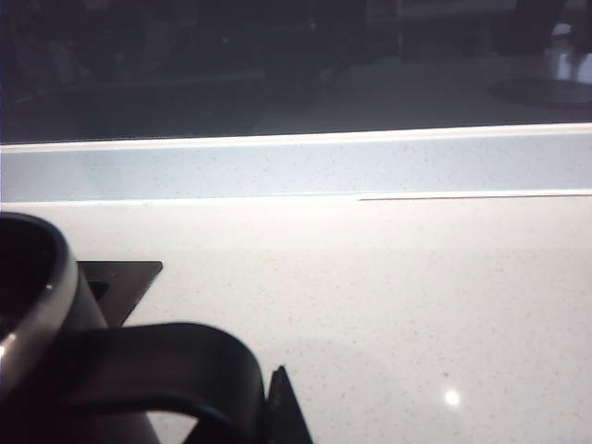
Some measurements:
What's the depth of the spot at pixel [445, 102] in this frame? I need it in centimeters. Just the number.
34.6
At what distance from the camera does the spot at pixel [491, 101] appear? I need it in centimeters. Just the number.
34.3
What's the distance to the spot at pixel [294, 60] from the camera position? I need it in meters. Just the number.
0.342
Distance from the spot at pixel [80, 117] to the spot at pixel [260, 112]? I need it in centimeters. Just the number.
16.4
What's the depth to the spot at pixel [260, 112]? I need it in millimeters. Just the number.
364
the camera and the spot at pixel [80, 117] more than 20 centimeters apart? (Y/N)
Y
